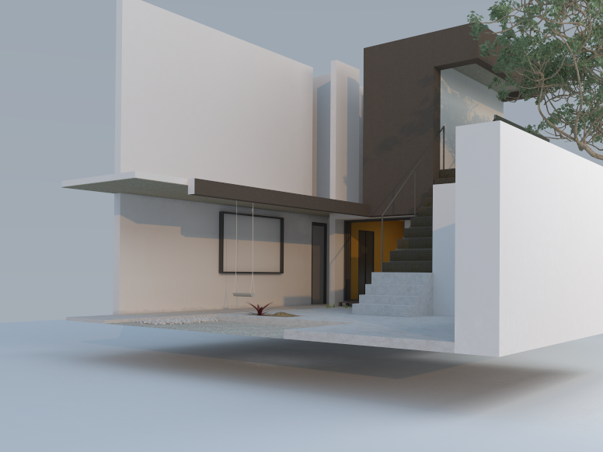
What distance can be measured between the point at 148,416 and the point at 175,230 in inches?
271

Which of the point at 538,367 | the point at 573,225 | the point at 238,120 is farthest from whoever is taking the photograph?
the point at 238,120

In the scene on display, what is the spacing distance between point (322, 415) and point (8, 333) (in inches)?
454

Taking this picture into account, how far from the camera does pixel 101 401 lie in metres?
7.63

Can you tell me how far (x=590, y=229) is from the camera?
9181 millimetres

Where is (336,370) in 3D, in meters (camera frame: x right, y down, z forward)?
(0.53, 2.17, 10.16)

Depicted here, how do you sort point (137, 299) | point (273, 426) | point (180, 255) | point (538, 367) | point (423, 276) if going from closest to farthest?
point (273, 426) < point (538, 367) < point (423, 276) < point (137, 299) < point (180, 255)

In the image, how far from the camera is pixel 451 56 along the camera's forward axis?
556 inches

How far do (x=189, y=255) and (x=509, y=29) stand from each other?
23.5ft

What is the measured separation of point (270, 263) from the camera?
611 inches

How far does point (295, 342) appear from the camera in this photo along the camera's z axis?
47.3 feet

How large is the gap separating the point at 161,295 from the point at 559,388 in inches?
295

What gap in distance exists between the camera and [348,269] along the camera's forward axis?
1640 cm

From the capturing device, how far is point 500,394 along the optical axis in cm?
822

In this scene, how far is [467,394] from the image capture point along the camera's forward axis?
8.21m

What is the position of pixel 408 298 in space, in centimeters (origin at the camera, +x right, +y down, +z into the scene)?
(178, 121, 1135)

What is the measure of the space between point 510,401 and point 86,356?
7.28 metres

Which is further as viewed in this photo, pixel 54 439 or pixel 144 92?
pixel 144 92

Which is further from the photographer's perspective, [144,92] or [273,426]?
[144,92]

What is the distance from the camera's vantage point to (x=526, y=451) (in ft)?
18.1

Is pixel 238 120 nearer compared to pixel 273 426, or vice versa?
pixel 273 426

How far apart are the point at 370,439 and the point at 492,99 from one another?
41.0ft

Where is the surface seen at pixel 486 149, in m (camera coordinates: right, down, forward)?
(1.87, -0.77, 6.95)
